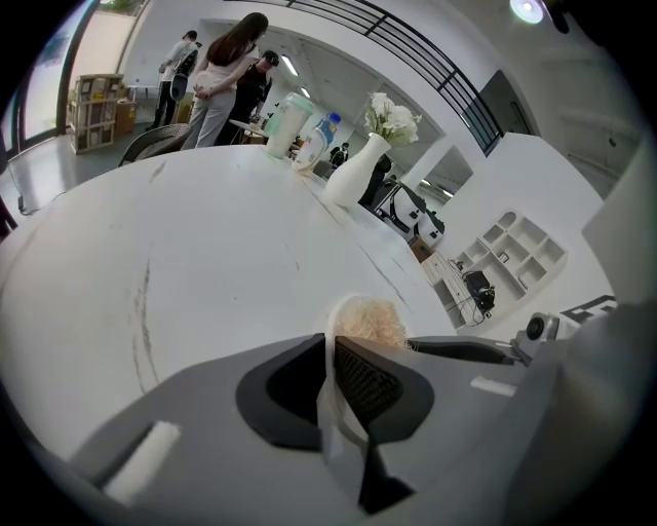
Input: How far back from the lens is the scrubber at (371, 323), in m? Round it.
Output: 0.11 m
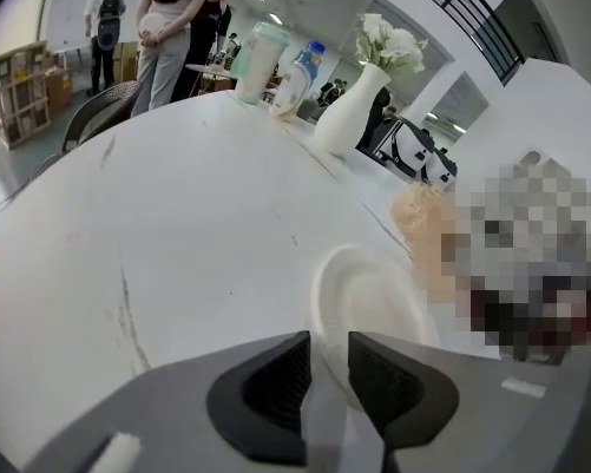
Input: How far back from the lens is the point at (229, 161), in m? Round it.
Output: 0.20 m
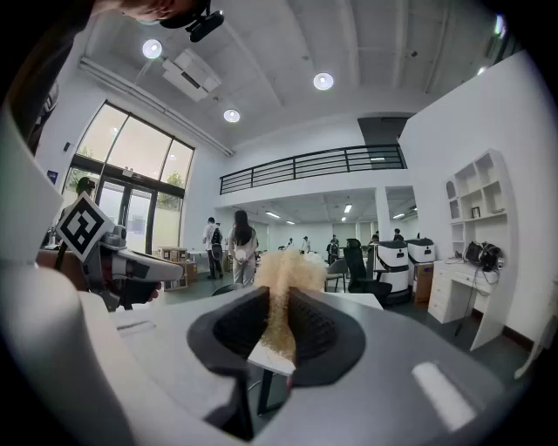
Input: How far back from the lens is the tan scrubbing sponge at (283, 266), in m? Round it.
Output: 0.11 m
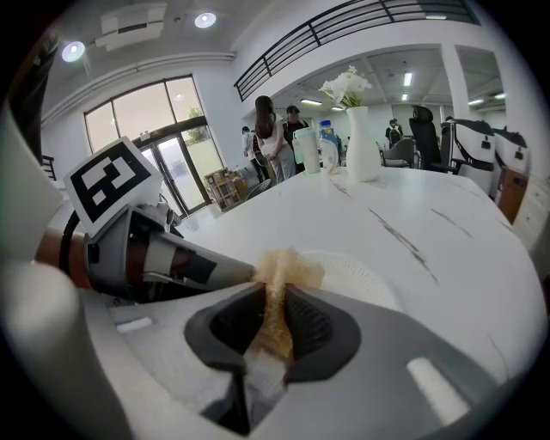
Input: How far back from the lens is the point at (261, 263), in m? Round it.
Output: 0.12 m
